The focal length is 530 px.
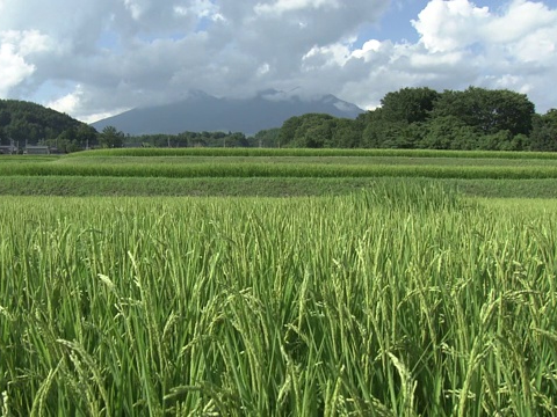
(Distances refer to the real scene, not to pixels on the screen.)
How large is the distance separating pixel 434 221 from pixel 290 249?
7.42ft

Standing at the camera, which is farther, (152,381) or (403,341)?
(403,341)

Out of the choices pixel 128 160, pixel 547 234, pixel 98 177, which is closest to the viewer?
pixel 547 234

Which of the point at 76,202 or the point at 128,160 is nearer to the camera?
the point at 76,202

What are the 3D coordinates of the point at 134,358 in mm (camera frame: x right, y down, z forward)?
(-354, 368, 1265)

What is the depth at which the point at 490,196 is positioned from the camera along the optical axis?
65.2ft

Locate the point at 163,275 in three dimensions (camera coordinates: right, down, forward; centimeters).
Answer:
(-35, 20, 157)

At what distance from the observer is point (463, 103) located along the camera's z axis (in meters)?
65.2

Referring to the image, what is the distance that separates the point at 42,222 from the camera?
2.93 m

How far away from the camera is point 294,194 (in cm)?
1941

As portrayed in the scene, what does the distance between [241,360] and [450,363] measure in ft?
1.67

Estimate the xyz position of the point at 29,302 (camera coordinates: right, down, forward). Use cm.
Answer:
(-82, 31, 168)

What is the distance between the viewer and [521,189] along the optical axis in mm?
20411

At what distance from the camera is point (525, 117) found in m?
69.9

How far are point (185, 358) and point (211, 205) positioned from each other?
4.63 metres

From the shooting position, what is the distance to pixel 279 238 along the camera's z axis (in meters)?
2.56

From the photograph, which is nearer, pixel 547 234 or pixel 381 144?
pixel 547 234

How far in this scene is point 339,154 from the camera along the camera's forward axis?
1333 inches

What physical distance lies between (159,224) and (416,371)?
79.7 inches

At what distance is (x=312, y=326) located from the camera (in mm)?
1554

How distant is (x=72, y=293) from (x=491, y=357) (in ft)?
4.10

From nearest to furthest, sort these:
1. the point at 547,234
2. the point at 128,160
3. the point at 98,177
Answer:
the point at 547,234
the point at 98,177
the point at 128,160

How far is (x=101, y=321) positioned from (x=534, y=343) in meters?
1.12
